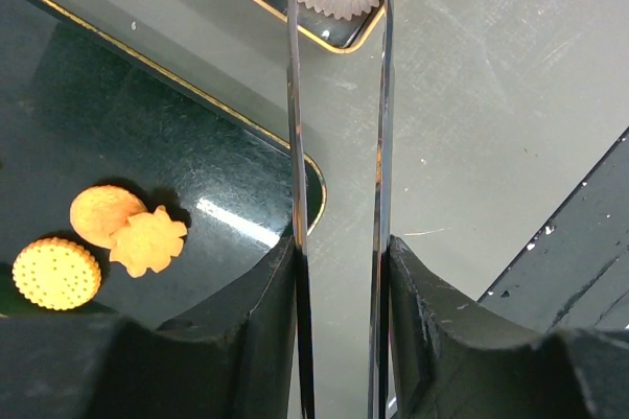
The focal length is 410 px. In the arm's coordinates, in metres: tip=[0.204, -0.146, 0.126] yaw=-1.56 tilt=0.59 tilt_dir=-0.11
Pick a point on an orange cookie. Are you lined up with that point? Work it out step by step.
Orange cookie: pixel (100, 210)
Going straight down, the gripper lands at: (330, 174)
Error right in the picture ≈ -0.135 m
Error up in the picture ≈ -0.014 m
Picture right, in the arm's axes = (cos(yaw), sin(yaw)) = (cos(-1.56), sin(-1.56)) = (0.011, -1.000)
Picture up, in the arm's axes = (-sin(yaw), cos(yaw)) = (1.000, 0.011)
Move = error right · picture right + error up · picture up = -0.135 · (0.011, -1.000) + (-0.014) · (1.000, 0.011) = (-0.015, 0.135) m
Goal = tip + move = (0.204, -0.146) + (-0.015, 0.135) = (0.189, -0.011) m
Length of the move = √((-0.015)² + 0.135²) = 0.136 m
Lined up (within 0.02 m)? 0.136 ≥ 0.02, so no
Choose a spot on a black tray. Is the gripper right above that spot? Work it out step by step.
Black tray: pixel (91, 116)
Going straight down, the gripper lands at: (330, 174)
Error right in the picture ≈ -0.136 m
Error up in the picture ≈ 0.040 m
Picture right, in the arm's axes = (cos(yaw), sin(yaw)) = (cos(-1.56), sin(-1.56)) = (0.011, -1.000)
Picture up, in the arm's axes = (-sin(yaw), cos(yaw)) = (1.000, 0.011)
Move = error right · picture right + error up · picture up = -0.136 · (0.011, -1.000) + 0.040 · (1.000, 0.011) = (0.039, 0.136) m
Goal = tip + move = (0.204, -0.146) + (0.039, 0.136) = (0.243, -0.010) m
Length of the move = √(0.039² + 0.136²) = 0.141 m
Lined up (within 0.02 m)? 0.141 ≥ 0.02, so no
